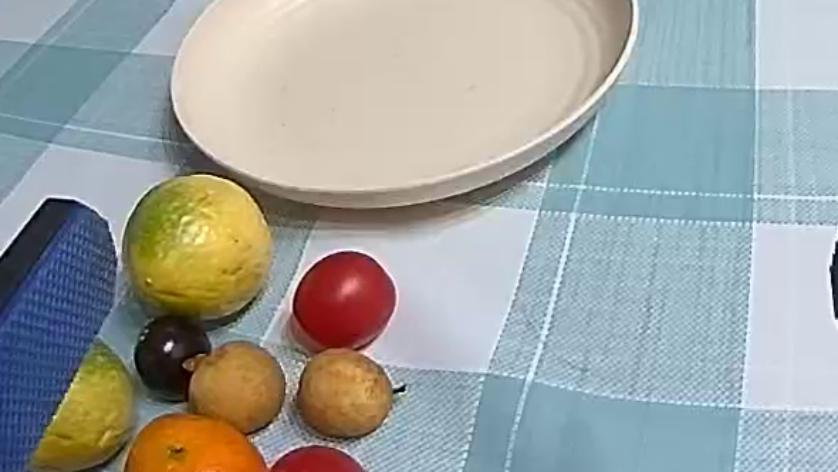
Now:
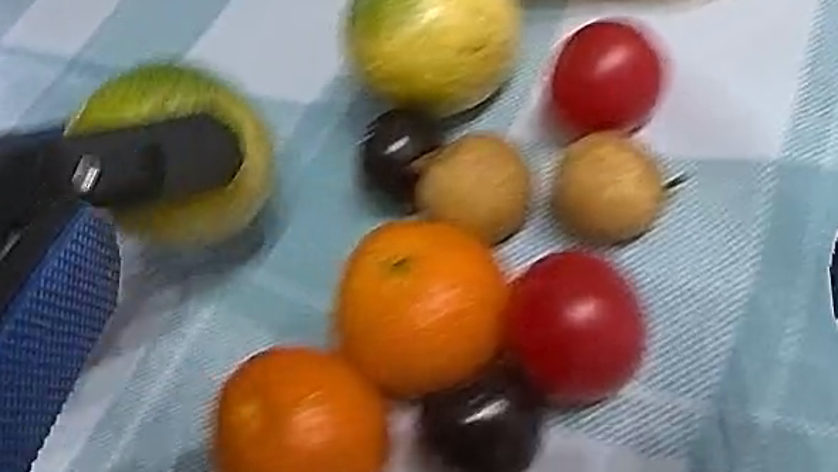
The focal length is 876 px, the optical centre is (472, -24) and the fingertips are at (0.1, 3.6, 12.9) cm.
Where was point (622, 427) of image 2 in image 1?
out of view
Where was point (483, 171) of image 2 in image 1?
[245, 373]
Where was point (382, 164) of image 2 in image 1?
[157, 362]
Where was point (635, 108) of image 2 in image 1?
[367, 329]
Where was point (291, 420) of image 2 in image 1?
out of view
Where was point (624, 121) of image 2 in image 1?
[358, 339]
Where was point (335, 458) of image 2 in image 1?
out of view
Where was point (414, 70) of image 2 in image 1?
[182, 286]
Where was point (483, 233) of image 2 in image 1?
[243, 426]
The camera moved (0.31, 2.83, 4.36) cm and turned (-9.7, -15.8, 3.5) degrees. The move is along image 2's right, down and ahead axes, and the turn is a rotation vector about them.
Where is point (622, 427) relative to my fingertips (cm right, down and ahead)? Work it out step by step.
In image 1: out of view, so can't triangulate
Estimated depth ≈ 15.9 cm
Right of the camera ≈ 3.0 cm
Down from the camera ≈ 9.1 cm
From the fingertips = (right, down, depth) − fingertips = (3.0, 9.1, 15.9) − (0.1, 3.6, 12.9) = (2.9, 5.5, 3.0) cm
Is that point where the fingertips would close? no
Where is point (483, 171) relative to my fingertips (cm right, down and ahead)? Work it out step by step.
In image 1: (245, 373)
Lens distortion: too large to triangulate
Estimated depth ≈ 19.7 cm
Right of the camera = (x − centre x) × depth ÷ focal length = (483 − 472) × 19.7 ÷ 876 = 0.2 cm
Down from the camera = (y − centre y) × depth ÷ focal length = (171 − (-24)) × 19.7 ÷ 876 = 4.4 cm
From the fingertips = (right, down, depth) − fingertips = (0.2, 4.4, 19.7) − (0.1, 3.6, 12.9) = (0.1, 0.8, 6.8) cm
Is that point where the fingertips would close? no
